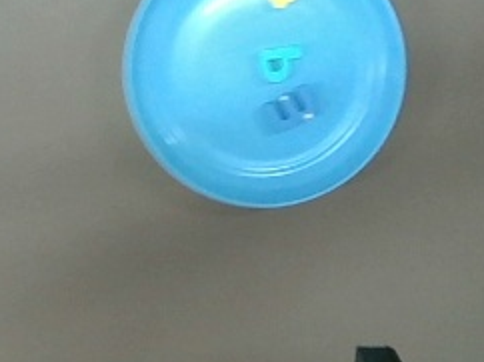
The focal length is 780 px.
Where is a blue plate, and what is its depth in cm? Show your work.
Pixel: (263, 55)
Edges: (125, 69), (405, 69)
Apparent size = 405 - 125 = 280 px
Physical size ~ 19.8 cm
Distance = focal length * physical size / apparent size = 780 * 19.8 / 280 = 55.2 cm
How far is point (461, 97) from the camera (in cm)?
57.0
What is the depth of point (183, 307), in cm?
59.4
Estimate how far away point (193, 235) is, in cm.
58.8
